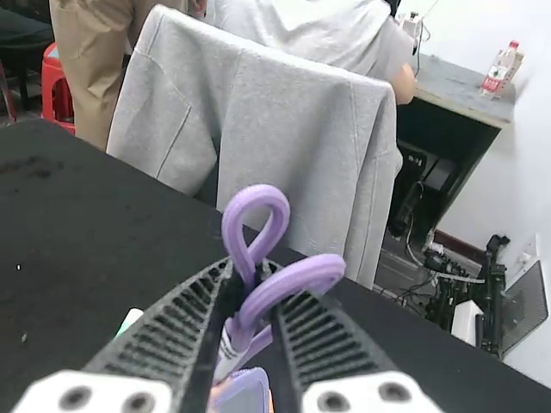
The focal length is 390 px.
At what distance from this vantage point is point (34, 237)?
21.28 inches

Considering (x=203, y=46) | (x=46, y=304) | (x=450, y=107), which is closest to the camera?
(x=46, y=304)

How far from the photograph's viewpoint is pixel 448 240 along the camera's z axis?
2.00m

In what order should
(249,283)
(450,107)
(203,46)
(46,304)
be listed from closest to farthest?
(249,283)
(46,304)
(203,46)
(450,107)

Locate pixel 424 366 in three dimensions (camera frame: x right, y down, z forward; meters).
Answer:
(0.193, 0.209, 0.489)

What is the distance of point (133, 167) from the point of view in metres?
0.70

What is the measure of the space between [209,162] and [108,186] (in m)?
0.18

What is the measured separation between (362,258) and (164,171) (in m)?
0.42

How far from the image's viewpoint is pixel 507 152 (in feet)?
5.56

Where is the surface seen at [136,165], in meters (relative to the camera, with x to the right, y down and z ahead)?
(-0.262, -0.070, 0.756)

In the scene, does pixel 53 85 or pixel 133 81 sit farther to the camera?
pixel 53 85

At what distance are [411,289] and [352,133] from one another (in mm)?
1336

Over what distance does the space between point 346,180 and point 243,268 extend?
0.53 m

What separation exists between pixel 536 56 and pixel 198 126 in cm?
157.6

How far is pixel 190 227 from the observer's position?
610 millimetres

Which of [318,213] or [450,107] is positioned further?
[450,107]

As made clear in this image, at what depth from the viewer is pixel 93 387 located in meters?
0.07

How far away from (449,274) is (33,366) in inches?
67.90

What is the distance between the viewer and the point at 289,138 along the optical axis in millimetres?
628

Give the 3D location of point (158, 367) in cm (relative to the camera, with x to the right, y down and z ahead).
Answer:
(-2.4, 3.6, 8.4)

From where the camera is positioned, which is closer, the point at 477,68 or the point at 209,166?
the point at 209,166

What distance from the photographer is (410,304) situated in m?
1.68

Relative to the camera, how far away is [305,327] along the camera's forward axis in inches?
3.92
